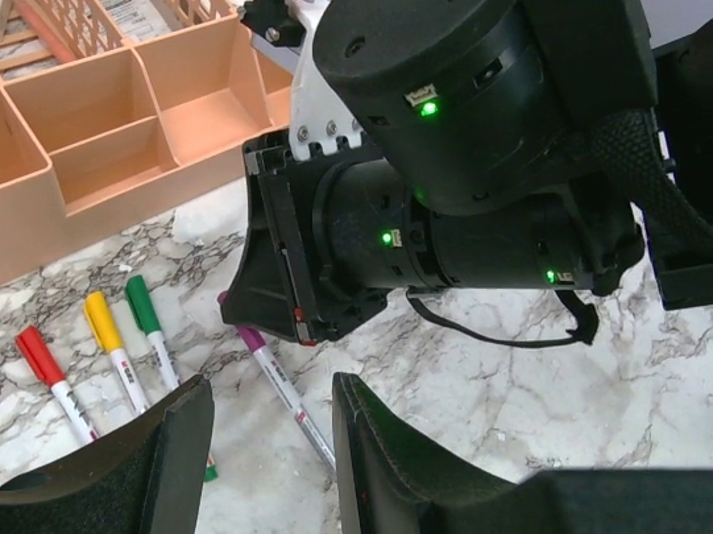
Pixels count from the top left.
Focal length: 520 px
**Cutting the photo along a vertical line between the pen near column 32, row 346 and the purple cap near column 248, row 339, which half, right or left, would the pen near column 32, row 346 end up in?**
left

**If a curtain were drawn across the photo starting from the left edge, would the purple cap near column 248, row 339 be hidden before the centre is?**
yes

